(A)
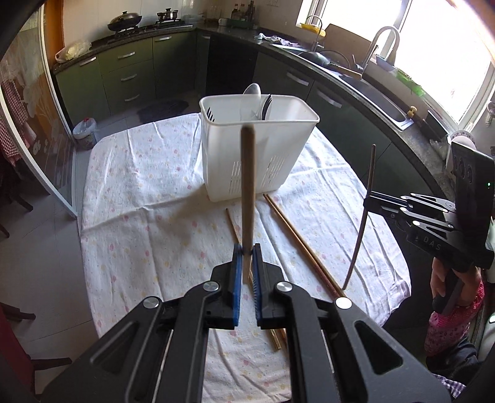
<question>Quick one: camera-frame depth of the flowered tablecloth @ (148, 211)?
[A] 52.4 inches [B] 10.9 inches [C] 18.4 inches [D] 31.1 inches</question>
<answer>[B] 10.9 inches</answer>
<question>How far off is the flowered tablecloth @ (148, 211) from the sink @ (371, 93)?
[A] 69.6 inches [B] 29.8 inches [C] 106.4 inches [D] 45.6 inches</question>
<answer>[D] 45.6 inches</answer>
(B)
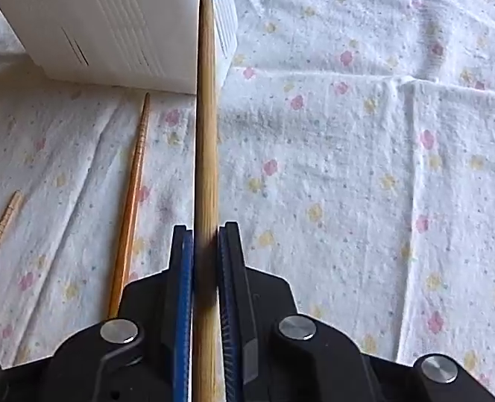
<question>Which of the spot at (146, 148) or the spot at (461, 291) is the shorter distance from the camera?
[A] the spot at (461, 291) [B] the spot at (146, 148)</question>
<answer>[A] the spot at (461, 291)</answer>
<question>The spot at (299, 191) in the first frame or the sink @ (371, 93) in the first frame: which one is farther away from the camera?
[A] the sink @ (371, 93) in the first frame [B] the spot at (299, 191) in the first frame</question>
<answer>[A] the sink @ (371, 93) in the first frame</answer>
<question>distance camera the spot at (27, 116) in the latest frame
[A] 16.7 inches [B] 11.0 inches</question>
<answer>[B] 11.0 inches</answer>
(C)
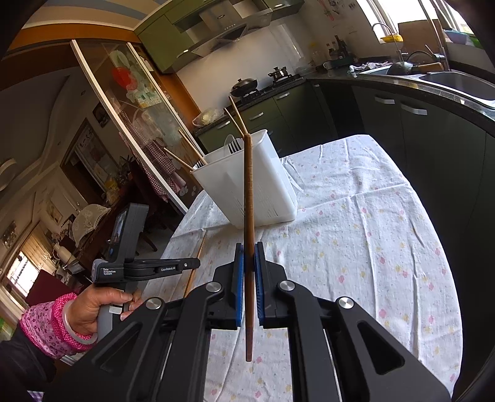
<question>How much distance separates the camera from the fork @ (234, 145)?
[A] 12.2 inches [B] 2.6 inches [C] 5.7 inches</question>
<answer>[A] 12.2 inches</answer>
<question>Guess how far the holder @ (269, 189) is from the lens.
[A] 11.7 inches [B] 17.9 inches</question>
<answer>[A] 11.7 inches</answer>
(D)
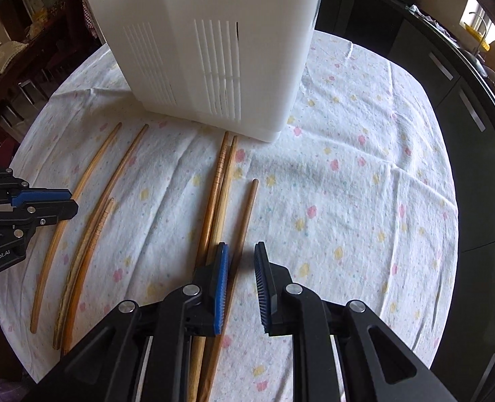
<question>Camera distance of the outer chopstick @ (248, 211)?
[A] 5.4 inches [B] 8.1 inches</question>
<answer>[A] 5.4 inches</answer>
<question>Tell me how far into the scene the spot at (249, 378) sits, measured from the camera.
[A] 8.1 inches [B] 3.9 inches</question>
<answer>[B] 3.9 inches</answer>
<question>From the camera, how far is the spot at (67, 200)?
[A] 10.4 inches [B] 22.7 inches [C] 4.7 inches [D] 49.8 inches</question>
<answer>[C] 4.7 inches</answer>
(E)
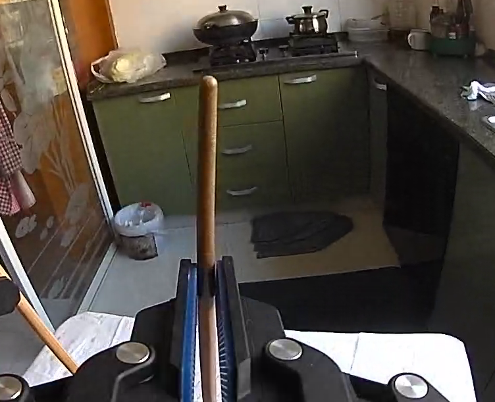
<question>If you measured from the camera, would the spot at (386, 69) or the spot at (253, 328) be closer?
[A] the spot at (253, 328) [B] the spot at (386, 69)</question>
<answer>[A] the spot at (253, 328)</answer>
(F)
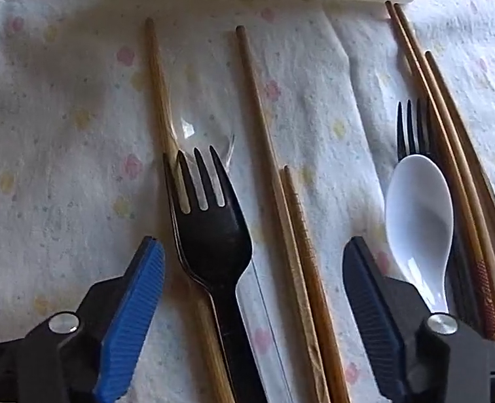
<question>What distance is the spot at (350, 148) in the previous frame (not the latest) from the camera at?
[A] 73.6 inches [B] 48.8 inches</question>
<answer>[A] 73.6 inches</answer>
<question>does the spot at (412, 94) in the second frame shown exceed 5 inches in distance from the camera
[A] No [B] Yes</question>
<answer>[B] Yes</answer>
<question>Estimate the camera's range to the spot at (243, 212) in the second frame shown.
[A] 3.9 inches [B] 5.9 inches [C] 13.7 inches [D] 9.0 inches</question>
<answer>[D] 9.0 inches</answer>
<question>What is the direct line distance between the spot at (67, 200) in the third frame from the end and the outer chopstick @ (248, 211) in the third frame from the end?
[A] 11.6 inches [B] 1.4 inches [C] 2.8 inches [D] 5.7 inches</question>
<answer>[D] 5.7 inches</answer>
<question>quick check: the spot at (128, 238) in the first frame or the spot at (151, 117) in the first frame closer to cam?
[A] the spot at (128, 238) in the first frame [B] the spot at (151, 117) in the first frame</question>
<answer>[A] the spot at (128, 238) in the first frame</answer>
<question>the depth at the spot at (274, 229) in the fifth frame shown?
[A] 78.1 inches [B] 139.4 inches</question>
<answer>[A] 78.1 inches</answer>
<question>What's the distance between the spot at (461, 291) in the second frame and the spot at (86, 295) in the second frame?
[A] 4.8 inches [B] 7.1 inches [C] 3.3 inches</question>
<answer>[B] 7.1 inches</answer>
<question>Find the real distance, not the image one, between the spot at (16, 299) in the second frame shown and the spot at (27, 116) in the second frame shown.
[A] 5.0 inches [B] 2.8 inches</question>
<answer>[A] 5.0 inches</answer>
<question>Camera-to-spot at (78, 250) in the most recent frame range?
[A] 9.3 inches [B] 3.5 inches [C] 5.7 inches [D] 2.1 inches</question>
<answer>[C] 5.7 inches</answer>
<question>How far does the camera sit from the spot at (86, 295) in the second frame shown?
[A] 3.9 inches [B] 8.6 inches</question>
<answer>[B] 8.6 inches</answer>
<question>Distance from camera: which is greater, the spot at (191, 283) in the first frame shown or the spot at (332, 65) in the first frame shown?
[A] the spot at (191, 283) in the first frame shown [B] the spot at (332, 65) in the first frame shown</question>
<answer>[B] the spot at (332, 65) in the first frame shown</answer>
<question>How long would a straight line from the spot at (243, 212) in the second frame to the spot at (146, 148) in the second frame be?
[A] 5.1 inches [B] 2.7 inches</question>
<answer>[B] 2.7 inches</answer>
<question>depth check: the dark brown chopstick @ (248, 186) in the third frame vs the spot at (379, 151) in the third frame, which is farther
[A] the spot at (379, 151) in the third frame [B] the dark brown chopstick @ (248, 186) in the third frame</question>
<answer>[A] the spot at (379, 151) in the third frame</answer>
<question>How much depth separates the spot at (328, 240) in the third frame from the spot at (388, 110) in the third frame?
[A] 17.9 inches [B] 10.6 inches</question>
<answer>[B] 10.6 inches</answer>
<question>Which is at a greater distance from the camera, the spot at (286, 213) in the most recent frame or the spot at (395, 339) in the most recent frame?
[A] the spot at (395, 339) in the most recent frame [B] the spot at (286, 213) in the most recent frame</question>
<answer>[B] the spot at (286, 213) in the most recent frame</answer>
